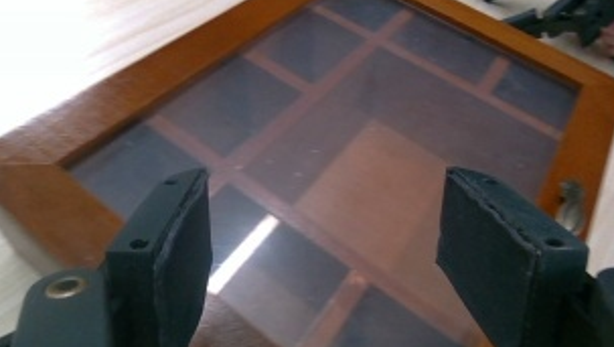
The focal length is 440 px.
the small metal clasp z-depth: 19 cm
